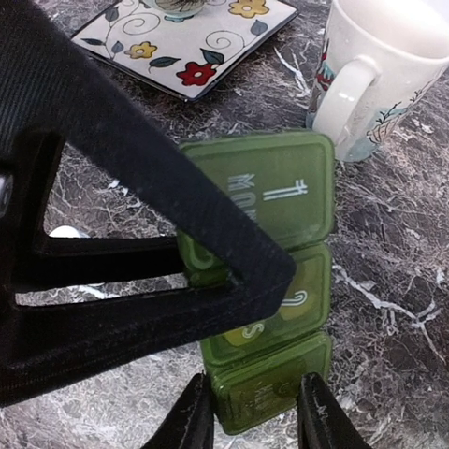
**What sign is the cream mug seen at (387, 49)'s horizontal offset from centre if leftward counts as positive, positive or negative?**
negative

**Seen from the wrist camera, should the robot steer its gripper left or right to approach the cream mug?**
right

